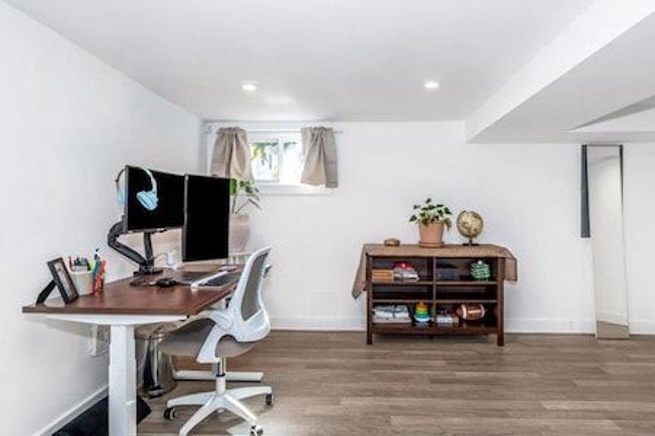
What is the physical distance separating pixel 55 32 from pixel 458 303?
364cm

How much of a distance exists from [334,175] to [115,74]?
2.09 metres

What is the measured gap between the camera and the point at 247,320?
90.9 inches

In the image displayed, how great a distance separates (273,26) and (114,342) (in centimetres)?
165

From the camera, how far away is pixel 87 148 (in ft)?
8.18

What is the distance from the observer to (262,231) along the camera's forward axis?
170 inches

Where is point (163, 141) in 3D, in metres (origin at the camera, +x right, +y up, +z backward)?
(-1.34, 0.63, -3.43)

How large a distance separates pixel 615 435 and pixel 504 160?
8.61 feet

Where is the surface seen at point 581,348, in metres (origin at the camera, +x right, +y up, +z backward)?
(2.32, -1.18, -3.59)

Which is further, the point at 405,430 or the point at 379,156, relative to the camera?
the point at 379,156

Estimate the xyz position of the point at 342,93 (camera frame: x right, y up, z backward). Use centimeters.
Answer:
(12, 98, -320)

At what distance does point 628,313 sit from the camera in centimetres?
387

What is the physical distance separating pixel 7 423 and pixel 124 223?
3.36 feet

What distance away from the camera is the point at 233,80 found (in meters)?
2.94

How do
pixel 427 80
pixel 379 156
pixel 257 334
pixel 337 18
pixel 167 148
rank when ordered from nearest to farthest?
pixel 337 18, pixel 257 334, pixel 427 80, pixel 167 148, pixel 379 156

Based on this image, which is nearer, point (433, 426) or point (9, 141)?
point (9, 141)

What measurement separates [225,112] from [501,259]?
292 centimetres

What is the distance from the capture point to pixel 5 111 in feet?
6.34

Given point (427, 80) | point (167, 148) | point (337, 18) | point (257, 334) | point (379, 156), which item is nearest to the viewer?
point (337, 18)

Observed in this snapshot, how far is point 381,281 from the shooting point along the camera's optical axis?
387cm

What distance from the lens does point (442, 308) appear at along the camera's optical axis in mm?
4048

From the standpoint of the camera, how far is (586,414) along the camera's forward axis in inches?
95.7

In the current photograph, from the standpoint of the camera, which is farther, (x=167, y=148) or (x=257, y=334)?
(x=167, y=148)
